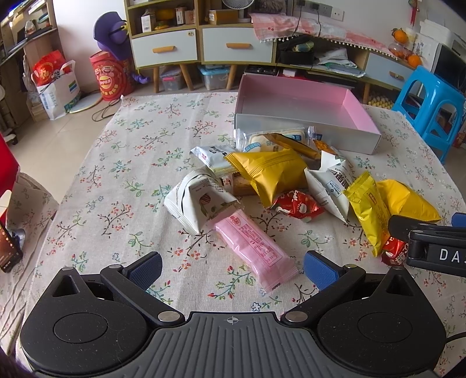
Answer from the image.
**Question:** If the photo is trimmed a little at a time from the top, which of the gold packet located at (271, 171) or the pink packet located at (253, 249) gets cut off first?
**Answer:** the gold packet

**Question:** If the wrist camera rolled 180 degrees about its lens axis, on which side of the small red packet located at (297, 205) would the white packet located at (201, 201) appear, left or right?
**Answer:** right

**Question:** If you traced a finger across the picture starting from its right side, would it hit the small red packet located at (297, 205) after the white packet located at (201, 201)?
**Answer:** no

